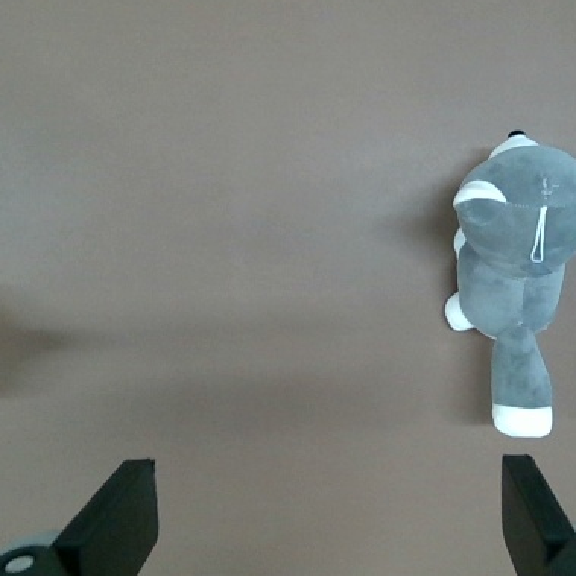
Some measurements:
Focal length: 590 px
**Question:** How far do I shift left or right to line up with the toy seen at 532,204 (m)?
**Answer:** right: 0.143

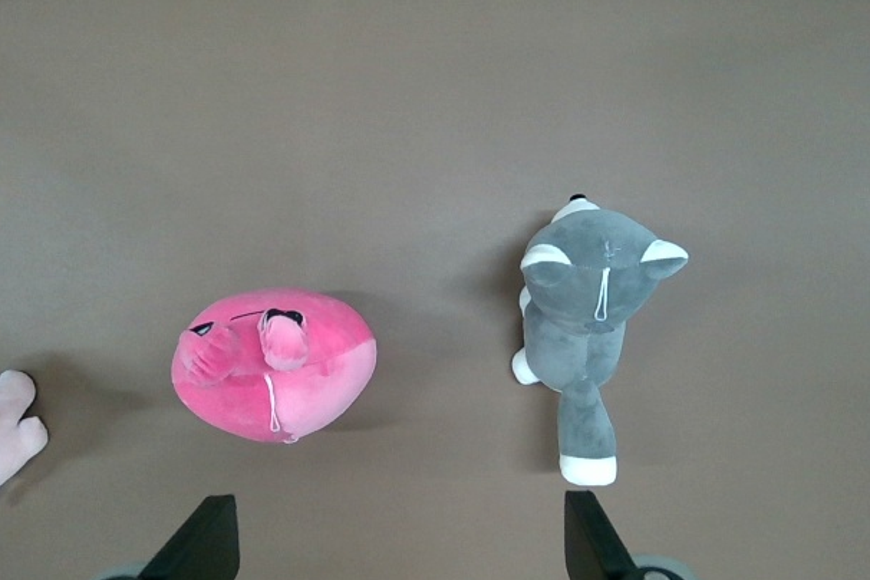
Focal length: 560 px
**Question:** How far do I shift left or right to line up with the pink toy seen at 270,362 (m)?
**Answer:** left: 0.119

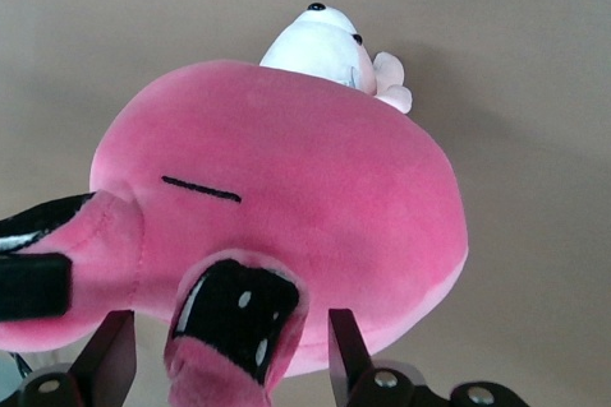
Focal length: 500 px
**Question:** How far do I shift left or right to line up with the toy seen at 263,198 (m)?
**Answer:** right: 0.012

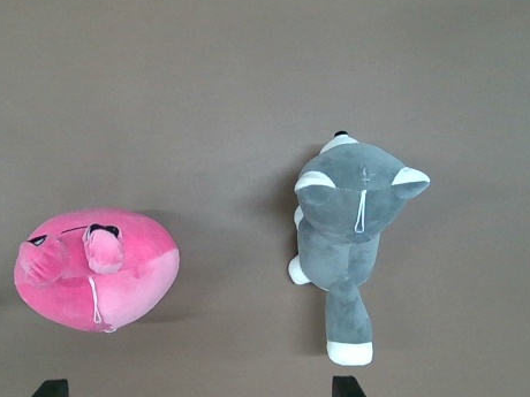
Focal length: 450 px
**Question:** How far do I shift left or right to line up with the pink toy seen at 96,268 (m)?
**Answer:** left: 0.118

